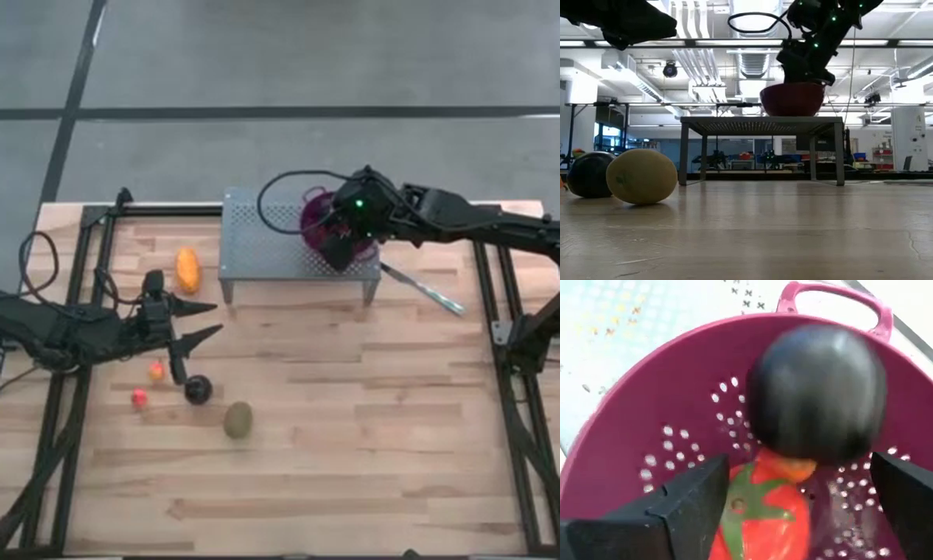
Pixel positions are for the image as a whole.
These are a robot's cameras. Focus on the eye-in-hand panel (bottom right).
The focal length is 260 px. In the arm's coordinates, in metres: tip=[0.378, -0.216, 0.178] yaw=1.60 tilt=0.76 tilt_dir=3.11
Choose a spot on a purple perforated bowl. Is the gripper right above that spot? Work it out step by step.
Purple perforated bowl: pixel (633, 431)
Where the gripper would land: (807, 466)
Error right in the picture ≈ -0.072 m
Error up in the picture ≈ 0.011 m
Picture right, in the arm's axes = (cos(yaw), sin(yaw)) = (cos(1.60), sin(1.60)) = (-0.029, 1.000)
Picture up, in the arm's axes = (-sin(yaw), cos(yaw)) = (-1.000, -0.029)
Move = error right · picture right + error up · picture up = -0.072 · (-0.029, 1.000) + 0.011 · (-1.000, -0.029) = (-0.009, -0.072) m
New position = tip + move = (0.378, -0.216) + (-0.009, -0.072) = (0.369, -0.288) m
Distance to move = √((-0.009)² + (-0.072)²) = 0.073 m
Lined up (within 0.02 m)? 0.073 ≥ 0.02, so no
